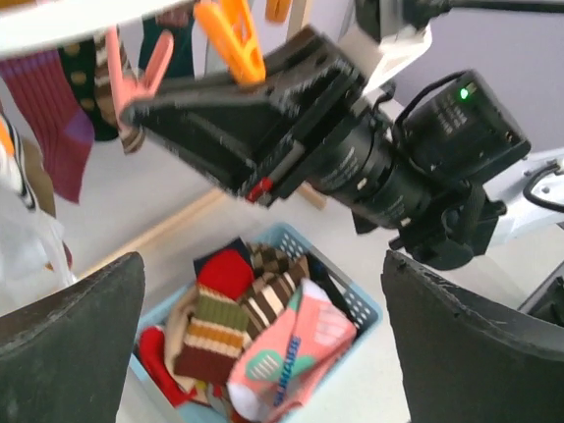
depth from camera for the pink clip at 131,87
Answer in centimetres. 22.2 cm
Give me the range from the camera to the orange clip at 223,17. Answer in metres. 0.201 m
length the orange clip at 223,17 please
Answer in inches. 1.7 in
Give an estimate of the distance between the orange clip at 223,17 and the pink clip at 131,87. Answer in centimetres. 6.2 cm
